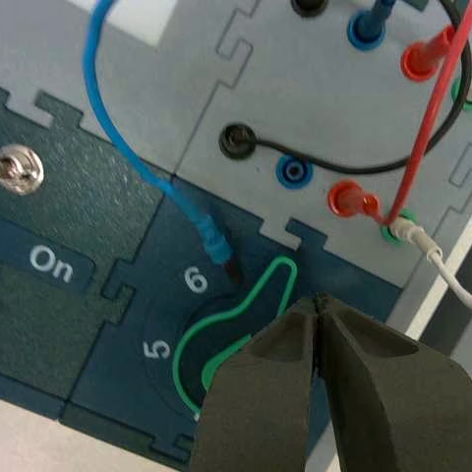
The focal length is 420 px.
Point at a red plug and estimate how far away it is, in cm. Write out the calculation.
Pixel: (349, 201)
Edges: (353, 214), (355, 183)
Size in pixels = sqrt((355 - 353)**2 + (214 - 183)**2) = 31 px
Real size ~ 1.2 cm
Depth = focal length * real size / size in pixels = 420 * 1.2 / 31 = 16.3 cm
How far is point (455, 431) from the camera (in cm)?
6.8
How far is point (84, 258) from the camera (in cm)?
15.3
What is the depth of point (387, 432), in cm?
6.8
